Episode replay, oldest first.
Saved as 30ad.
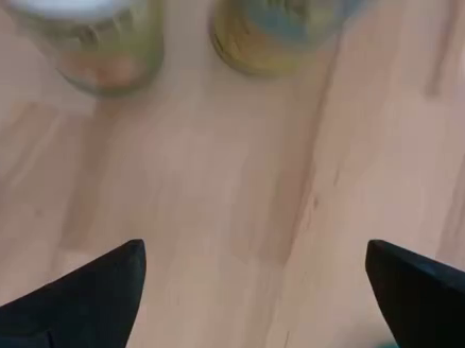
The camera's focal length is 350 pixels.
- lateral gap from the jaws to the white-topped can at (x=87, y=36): 6 cm to the left
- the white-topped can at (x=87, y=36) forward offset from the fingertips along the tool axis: 4 cm
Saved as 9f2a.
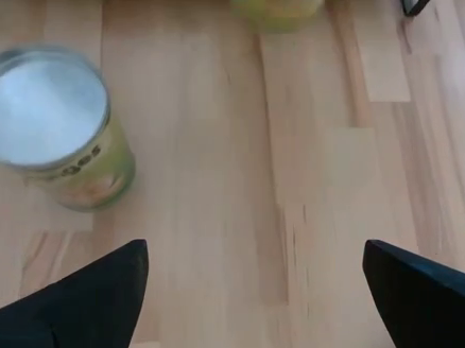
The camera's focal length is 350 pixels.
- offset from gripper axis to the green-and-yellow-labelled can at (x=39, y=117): 10 cm to the left, then 3 cm up
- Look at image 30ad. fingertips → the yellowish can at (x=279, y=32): 11 cm
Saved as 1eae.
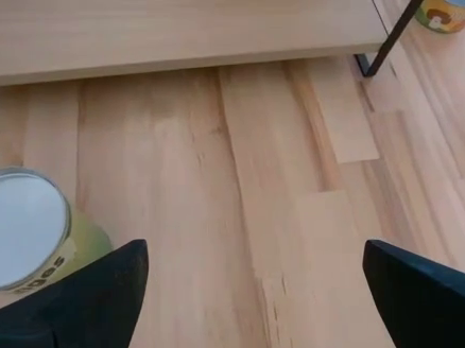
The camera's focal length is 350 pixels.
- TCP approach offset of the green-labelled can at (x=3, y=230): 6 cm
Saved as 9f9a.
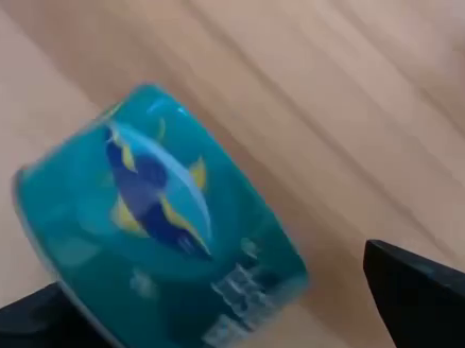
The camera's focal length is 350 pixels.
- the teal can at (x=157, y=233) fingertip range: 5 cm
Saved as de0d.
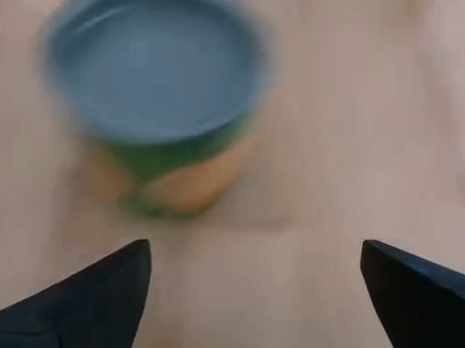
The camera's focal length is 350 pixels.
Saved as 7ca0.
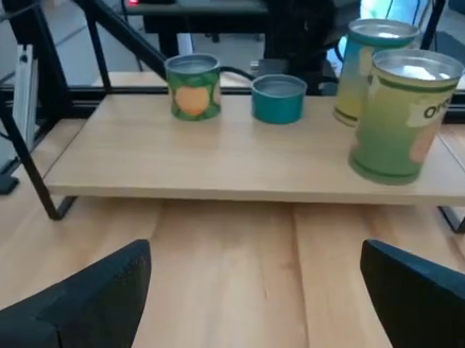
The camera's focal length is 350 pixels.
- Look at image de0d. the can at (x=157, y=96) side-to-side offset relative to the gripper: 3 cm to the left
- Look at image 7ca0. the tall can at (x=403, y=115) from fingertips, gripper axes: 13 cm to the right, then 2 cm up, then 18 cm forward
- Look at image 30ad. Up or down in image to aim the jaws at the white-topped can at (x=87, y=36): up
